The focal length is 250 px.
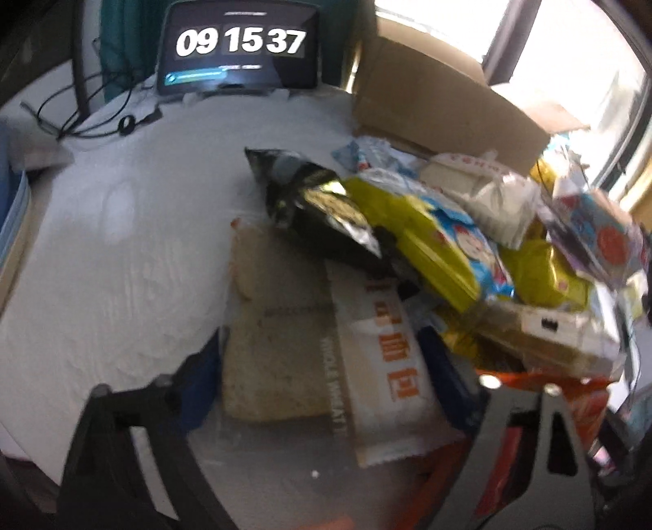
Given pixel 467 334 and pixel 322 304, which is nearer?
pixel 322 304

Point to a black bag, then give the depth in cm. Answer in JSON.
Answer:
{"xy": [318, 204], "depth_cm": 9.9}

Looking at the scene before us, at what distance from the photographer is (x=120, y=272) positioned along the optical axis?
11.8 centimetres

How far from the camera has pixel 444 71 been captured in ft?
0.591

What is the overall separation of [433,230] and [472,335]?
3.09 inches

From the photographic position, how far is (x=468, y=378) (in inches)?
2.62

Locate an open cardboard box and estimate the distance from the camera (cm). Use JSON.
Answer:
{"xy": [428, 102], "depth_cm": 21.3}

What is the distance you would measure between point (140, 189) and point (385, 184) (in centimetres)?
18.5

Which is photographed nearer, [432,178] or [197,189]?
[197,189]

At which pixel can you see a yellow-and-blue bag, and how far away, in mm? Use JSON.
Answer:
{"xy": [440, 253], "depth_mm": 90}

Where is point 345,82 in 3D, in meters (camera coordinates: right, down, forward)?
(0.039, -0.337, 0.376)

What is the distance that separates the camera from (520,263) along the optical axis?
6.56 inches

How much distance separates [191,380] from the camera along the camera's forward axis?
0.221ft

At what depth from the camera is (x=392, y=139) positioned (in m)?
0.263

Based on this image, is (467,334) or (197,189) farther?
(197,189)

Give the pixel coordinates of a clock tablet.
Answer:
[241,45]

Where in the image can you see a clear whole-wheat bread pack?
(285, 326)

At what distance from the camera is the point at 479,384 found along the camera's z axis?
0.063 meters

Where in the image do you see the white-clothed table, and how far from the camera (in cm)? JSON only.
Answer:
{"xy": [122, 245], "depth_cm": 12.8}

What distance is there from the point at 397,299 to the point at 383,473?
9.2 centimetres

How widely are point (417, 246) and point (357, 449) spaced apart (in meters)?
0.078

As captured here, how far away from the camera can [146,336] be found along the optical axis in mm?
104

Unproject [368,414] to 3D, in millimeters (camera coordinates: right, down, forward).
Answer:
(14, 49, 70)
